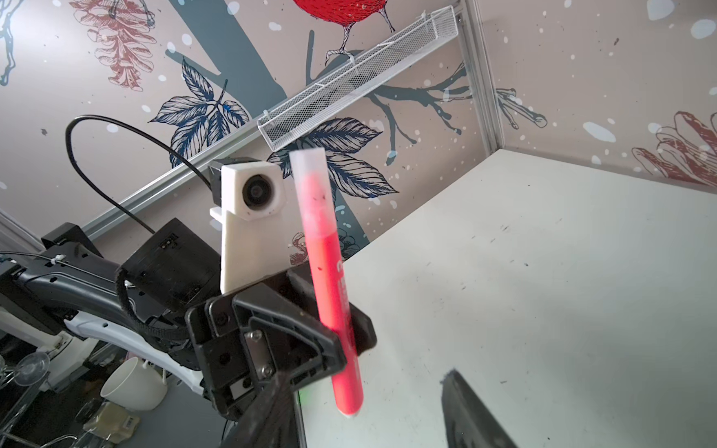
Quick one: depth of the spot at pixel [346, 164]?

~70.5 cm

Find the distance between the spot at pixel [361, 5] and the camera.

~59.6 cm

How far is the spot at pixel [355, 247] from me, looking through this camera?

~79.5 cm

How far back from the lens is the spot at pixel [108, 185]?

~56.4 cm

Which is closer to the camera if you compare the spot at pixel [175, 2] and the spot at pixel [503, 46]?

The spot at pixel [175, 2]

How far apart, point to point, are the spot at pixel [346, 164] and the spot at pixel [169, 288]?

~53.3 cm

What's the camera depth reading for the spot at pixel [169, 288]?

~22.2 cm

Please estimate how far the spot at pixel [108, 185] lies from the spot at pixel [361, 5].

~62.6 cm

